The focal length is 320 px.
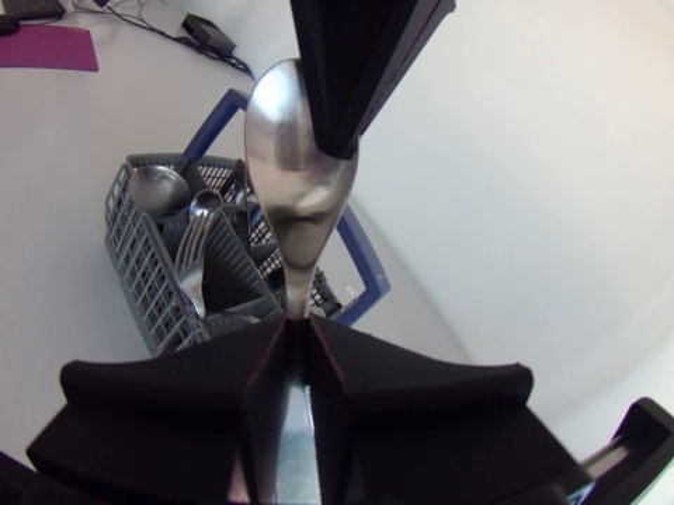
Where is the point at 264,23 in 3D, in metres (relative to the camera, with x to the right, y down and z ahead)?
(-0.226, -0.781, 0.862)

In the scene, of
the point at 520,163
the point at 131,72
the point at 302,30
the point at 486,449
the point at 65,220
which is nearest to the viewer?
the point at 486,449

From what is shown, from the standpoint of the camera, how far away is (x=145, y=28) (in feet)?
2.153

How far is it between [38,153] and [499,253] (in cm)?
87.4

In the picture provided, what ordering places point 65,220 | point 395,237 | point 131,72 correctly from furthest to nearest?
point 395,237 → point 131,72 → point 65,220

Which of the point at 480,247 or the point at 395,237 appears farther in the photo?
the point at 395,237

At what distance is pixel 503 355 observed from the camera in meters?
0.700

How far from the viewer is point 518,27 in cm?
53.1

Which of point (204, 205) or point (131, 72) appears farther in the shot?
point (131, 72)

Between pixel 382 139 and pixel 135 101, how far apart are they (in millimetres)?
578

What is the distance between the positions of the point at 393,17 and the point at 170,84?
70.5cm

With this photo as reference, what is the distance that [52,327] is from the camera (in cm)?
19.5

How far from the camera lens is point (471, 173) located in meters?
0.680

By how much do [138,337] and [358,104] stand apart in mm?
294

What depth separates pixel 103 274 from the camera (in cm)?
26.3

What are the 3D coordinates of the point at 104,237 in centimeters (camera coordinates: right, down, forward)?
(-25.6, -1.4, 28.6)

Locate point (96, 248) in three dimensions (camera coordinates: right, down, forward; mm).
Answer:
(-256, -1, 271)

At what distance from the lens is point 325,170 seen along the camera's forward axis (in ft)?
0.296

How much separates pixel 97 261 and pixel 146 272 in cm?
10.7

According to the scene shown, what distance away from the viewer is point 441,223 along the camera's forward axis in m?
0.735

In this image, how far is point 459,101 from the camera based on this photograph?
65.7 cm

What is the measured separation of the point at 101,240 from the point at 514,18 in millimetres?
926

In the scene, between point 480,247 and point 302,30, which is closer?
point 302,30
